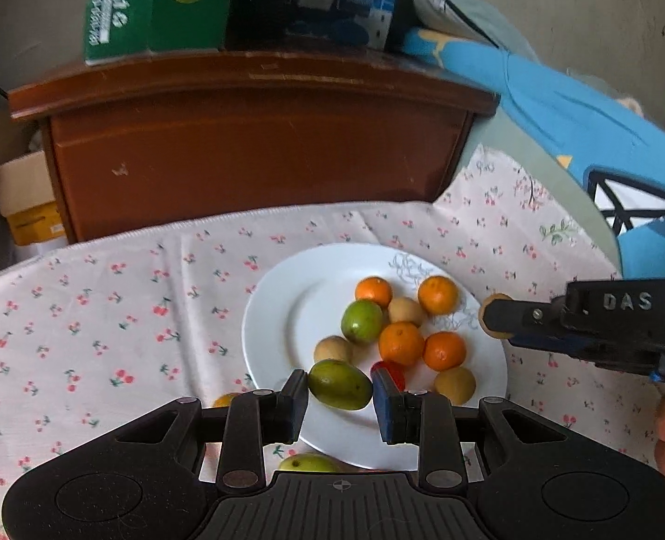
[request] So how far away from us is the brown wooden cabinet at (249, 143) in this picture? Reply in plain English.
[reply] Along the camera's viewing axis, the brown wooden cabinet at (249, 143) is 29.7 cm out.
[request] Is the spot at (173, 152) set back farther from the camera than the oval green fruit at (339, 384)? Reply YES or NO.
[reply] YES.
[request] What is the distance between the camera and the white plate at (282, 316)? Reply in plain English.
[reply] From where the picture was taken, the white plate at (282, 316) is about 25.2 cm away.
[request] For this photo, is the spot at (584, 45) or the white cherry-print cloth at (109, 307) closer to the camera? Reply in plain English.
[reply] The spot at (584, 45) and the white cherry-print cloth at (109, 307) differ in depth, and the closer of them is the white cherry-print cloth at (109, 307).
